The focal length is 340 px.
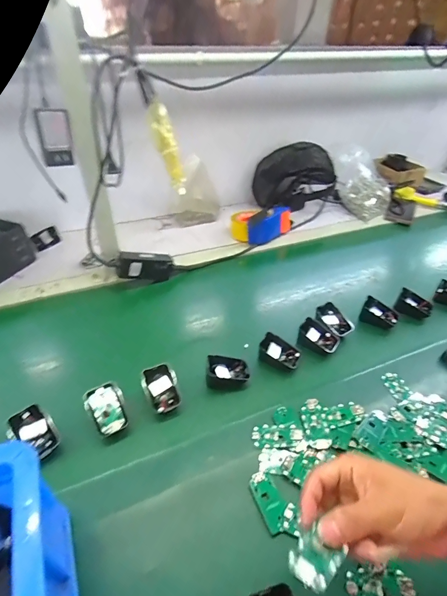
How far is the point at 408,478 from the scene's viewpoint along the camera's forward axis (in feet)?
0.963

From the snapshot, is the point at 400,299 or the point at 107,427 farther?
the point at 400,299

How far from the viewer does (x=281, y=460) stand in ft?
1.412

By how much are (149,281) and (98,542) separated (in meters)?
0.472

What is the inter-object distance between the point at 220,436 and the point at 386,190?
93.6 cm

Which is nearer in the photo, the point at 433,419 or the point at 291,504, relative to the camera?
the point at 291,504

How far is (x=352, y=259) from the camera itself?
1219 mm

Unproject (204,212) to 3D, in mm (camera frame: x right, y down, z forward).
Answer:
(-52, -242, 952)

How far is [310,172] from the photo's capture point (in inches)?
40.29

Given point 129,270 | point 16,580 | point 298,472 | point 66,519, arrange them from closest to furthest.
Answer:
point 16,580, point 66,519, point 298,472, point 129,270

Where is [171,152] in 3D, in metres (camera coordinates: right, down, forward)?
(-0.043, -0.121, 0.279)

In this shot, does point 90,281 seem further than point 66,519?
Yes

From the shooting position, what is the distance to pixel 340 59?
1057mm

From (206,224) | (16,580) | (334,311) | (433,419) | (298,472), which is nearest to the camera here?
(16,580)

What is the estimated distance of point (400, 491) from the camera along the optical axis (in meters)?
0.284

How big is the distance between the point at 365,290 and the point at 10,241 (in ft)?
3.938

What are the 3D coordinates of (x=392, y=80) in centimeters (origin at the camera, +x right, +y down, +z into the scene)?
(60.6, -77.8, 120.3)

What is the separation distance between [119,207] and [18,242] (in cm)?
35.6

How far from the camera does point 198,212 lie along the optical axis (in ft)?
3.128

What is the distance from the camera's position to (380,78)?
3.916 feet

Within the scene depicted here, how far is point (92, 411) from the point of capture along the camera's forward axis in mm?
462

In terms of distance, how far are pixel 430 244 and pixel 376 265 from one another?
0.185 metres

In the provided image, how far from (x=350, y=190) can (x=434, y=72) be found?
483mm
